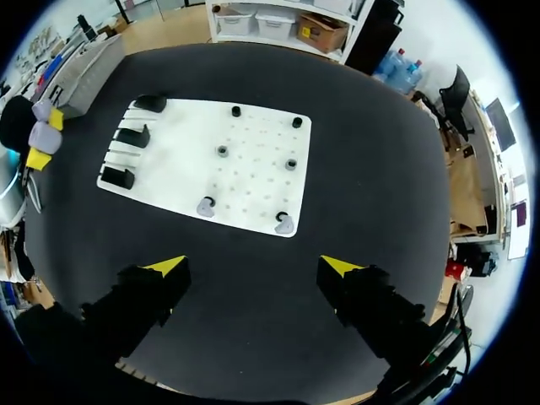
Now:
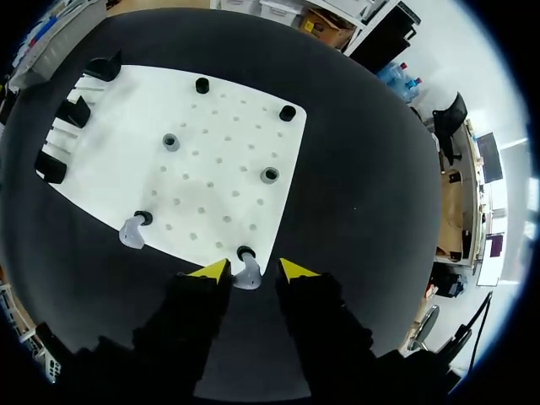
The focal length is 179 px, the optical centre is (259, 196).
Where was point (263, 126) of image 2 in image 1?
[282, 134]
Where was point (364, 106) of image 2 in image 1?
[356, 104]
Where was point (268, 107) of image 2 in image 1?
[283, 120]
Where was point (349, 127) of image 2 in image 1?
[345, 124]
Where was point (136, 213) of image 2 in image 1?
[205, 198]
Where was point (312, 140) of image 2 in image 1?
[318, 138]
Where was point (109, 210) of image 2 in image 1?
[178, 202]
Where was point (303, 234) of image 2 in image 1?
[321, 204]
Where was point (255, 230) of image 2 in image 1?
[286, 202]
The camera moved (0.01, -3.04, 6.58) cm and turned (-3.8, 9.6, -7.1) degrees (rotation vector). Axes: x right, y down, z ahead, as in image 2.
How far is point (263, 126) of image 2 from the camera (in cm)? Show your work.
Same point in image 1: (282, 134)
Lens distortion: small
Without the rotation = (282, 134) rotated by (3.8, -9.6, 7.1) degrees = (260, 123)
Disparity in x = 260 − 263 = -3 px, too small to triangulate
Depth by eye ≈ 14.3 cm
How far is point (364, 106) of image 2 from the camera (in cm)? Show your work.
Same point in image 1: (356, 104)
Lens distortion: too large to triangulate
Depth by eye ≈ 18.6 cm
